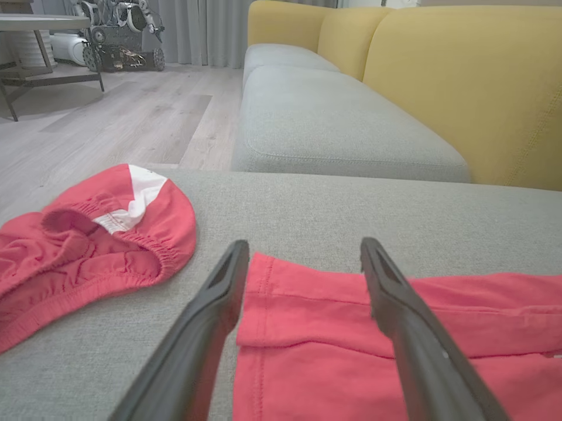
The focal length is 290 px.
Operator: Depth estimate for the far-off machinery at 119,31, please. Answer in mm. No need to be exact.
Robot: 2719
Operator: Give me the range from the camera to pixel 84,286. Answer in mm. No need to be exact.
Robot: 222
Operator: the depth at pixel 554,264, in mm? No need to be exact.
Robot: 278
